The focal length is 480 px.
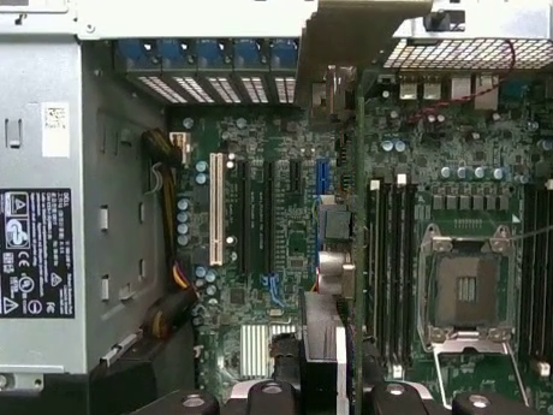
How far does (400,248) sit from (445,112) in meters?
0.11

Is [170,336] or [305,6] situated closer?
[305,6]

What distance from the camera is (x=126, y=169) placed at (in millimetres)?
297

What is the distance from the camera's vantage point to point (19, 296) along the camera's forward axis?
0.24 meters

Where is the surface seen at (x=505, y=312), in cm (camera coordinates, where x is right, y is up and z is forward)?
(18.3, -8.4, 36.8)

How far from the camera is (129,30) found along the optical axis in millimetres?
228

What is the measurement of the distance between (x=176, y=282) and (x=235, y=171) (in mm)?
96

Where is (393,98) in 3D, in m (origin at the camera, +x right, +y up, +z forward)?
(0.092, 0.085, 0.367)

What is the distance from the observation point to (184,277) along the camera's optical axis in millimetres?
347

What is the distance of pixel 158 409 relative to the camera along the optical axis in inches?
3.87

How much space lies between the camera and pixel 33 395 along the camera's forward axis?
240 millimetres

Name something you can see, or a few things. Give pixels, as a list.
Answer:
- gpu [342,282]

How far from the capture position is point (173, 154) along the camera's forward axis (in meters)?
0.32

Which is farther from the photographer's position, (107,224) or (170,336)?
(170,336)

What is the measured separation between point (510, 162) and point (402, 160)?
0.283ft

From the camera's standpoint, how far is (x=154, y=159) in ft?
1.11

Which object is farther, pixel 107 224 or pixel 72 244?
pixel 107 224

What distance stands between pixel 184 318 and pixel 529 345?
27.2 centimetres
